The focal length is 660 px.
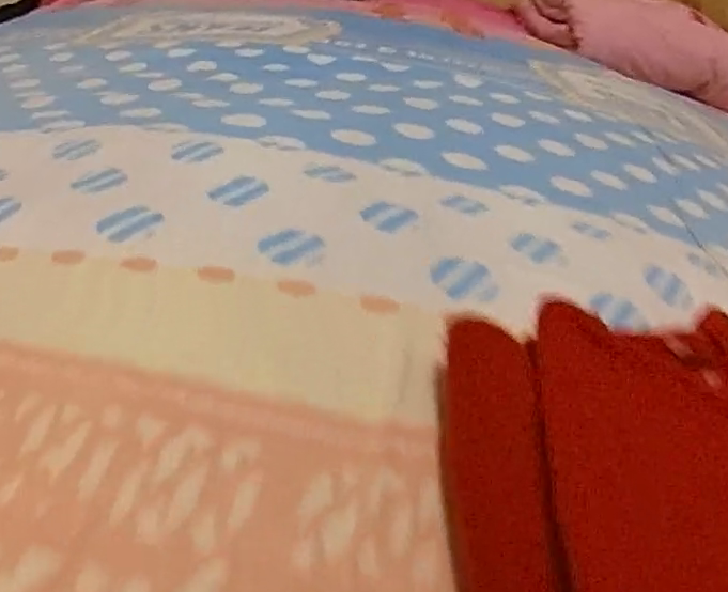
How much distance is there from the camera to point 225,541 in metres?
0.152

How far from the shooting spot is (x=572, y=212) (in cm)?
38.0

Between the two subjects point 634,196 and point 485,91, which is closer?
point 634,196

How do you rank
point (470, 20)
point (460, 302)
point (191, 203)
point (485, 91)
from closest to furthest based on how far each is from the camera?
point (460, 302) < point (191, 203) < point (485, 91) < point (470, 20)

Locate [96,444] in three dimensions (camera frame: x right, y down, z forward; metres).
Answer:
(-0.076, 0.039, 0.172)

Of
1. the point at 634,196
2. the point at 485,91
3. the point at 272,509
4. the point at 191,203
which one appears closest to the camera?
the point at 272,509

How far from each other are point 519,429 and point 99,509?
11.4 centimetres

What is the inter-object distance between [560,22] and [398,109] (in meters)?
0.811

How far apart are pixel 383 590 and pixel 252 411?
7.0 cm

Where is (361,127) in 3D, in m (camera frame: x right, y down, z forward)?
(0.000, -0.120, 0.453)

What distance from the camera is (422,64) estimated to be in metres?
0.694

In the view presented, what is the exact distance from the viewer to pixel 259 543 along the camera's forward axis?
0.153 meters

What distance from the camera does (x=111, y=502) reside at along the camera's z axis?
0.157 meters

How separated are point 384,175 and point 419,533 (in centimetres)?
24.3

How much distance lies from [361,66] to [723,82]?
2.536 feet

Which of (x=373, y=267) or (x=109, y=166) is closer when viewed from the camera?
(x=373, y=267)

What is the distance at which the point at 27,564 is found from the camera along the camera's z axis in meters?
0.136

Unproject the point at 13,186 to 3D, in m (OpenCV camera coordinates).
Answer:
(-0.178, -0.068, 0.309)

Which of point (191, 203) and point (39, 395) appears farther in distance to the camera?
point (191, 203)

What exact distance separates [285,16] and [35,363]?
86.0cm

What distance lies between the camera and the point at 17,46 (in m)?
0.722

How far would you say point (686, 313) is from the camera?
0.296 m

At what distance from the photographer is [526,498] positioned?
152 millimetres
